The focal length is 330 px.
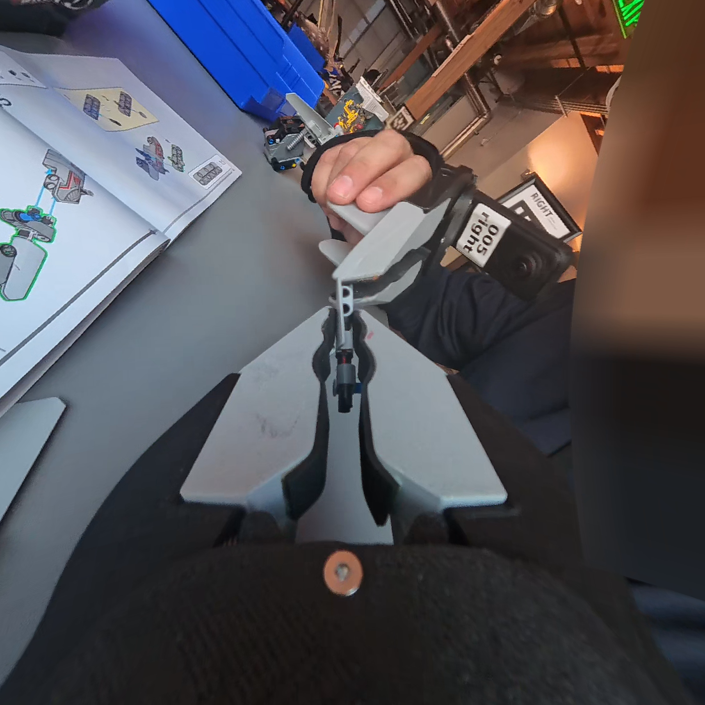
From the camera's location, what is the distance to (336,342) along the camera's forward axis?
133mm

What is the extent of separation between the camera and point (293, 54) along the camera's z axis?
1.854 ft

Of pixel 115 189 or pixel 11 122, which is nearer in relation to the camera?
pixel 11 122

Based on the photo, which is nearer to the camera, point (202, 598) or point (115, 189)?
point (202, 598)

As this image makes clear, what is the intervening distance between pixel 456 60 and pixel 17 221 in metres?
3.97

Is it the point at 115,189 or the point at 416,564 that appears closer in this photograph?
the point at 416,564

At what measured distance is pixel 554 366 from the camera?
0.33 meters

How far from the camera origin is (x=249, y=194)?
32.7 cm

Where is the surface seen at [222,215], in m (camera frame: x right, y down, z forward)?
(-0.107, -0.114, 0.266)

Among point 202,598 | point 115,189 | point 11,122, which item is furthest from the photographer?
point 115,189

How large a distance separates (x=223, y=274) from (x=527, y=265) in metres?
0.21

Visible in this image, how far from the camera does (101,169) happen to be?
17.7cm

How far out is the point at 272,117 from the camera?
0.52 m

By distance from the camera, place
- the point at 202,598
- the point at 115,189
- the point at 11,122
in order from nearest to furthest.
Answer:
the point at 202,598 < the point at 11,122 < the point at 115,189

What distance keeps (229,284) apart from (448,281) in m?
0.32

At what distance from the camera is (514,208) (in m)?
1.06

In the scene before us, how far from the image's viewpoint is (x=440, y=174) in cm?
19.1

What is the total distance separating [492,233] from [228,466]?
24.9 cm

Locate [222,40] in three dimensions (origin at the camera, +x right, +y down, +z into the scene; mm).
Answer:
(-171, -410, 416)

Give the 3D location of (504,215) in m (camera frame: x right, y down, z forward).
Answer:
(0.111, -0.101, 0.239)

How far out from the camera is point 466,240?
26.6 cm

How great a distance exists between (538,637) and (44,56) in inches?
14.04

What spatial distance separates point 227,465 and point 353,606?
3.7 centimetres
